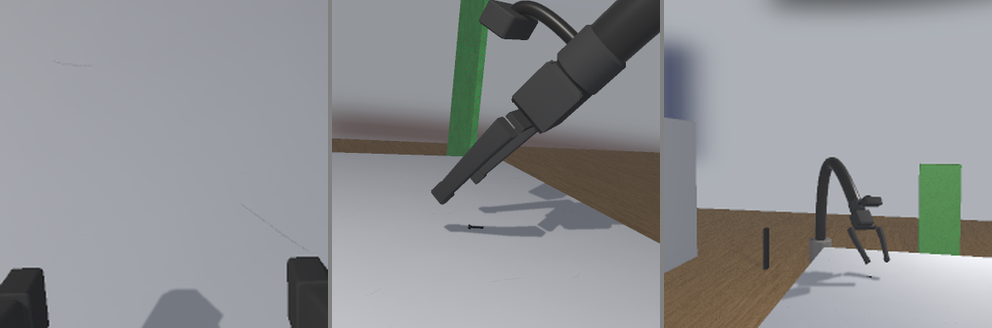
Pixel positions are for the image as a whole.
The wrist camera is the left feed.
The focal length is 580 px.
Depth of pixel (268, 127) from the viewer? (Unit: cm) 24.5 cm
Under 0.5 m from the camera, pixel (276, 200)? yes
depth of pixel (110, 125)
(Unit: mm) 243 mm
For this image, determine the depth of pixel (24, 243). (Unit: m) 0.221 m
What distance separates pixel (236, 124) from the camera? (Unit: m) 0.245 m
